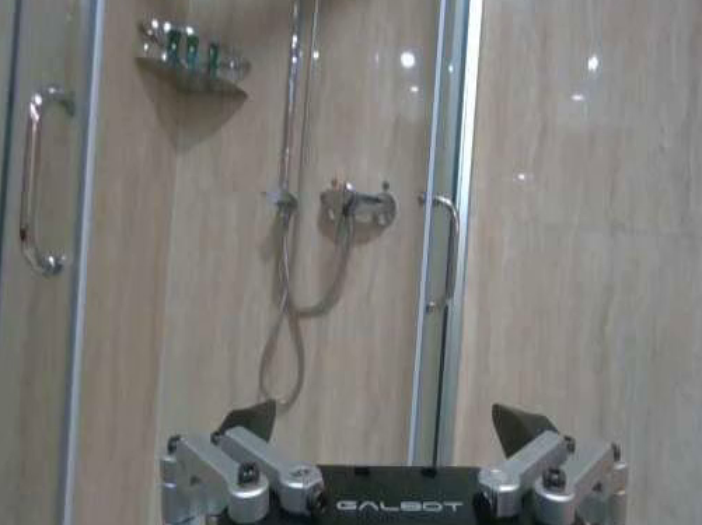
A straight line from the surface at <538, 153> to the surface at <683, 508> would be 70.7cm long.
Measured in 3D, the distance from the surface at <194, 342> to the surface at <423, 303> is 79.0cm.
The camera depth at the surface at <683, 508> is 104.0cm.
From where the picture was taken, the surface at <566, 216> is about 111.7cm away.
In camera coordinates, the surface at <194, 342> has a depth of 130.9cm.
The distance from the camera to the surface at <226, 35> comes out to 131.1cm.
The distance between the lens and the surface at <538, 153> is 113.4cm.
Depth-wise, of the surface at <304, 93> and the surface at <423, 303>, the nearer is the surface at <423, 303>.
